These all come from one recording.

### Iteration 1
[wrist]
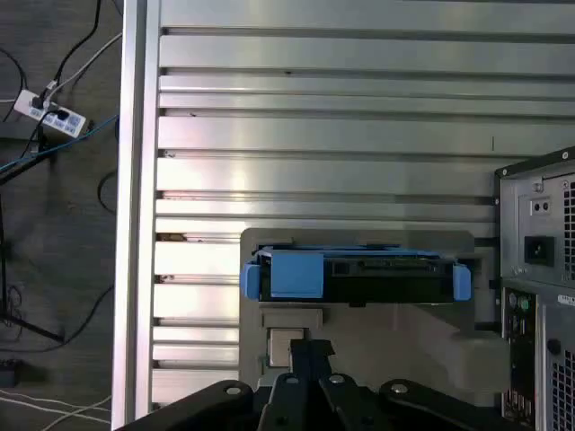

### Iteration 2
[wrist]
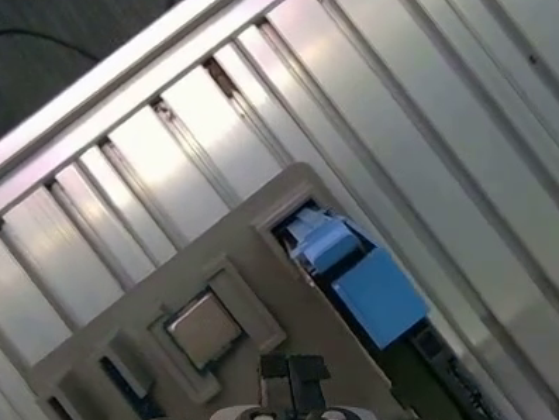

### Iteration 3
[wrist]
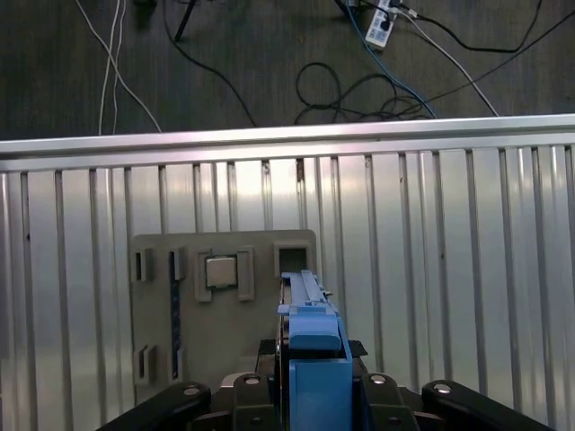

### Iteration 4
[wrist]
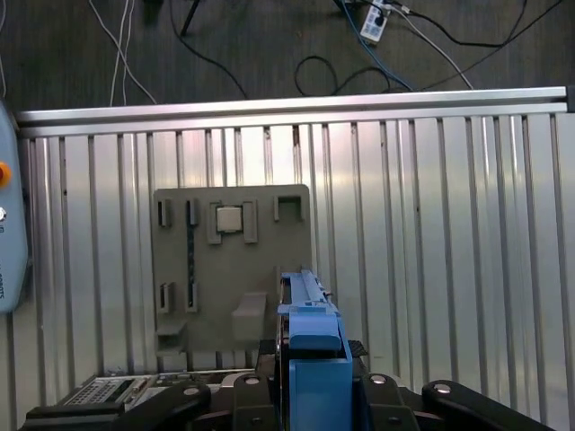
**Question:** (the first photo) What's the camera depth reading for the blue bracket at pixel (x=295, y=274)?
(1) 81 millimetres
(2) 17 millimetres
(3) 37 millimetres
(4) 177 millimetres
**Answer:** 4

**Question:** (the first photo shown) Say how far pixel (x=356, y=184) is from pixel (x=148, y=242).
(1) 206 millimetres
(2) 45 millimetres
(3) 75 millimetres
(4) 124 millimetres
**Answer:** 1

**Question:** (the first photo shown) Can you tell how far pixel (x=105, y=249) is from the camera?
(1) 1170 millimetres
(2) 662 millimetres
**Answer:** 1

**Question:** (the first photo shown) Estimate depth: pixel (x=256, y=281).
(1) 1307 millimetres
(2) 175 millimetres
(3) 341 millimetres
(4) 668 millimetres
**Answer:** 2

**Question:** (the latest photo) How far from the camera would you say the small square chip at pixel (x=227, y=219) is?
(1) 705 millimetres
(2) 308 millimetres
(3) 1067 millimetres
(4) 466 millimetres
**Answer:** 4

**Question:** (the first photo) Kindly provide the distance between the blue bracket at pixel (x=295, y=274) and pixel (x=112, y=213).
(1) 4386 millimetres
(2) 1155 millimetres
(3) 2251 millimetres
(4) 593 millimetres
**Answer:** 2

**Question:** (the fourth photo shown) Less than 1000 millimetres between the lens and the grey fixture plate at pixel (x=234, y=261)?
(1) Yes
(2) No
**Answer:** 1

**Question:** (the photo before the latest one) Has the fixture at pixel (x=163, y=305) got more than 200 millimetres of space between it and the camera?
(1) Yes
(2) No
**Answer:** 1

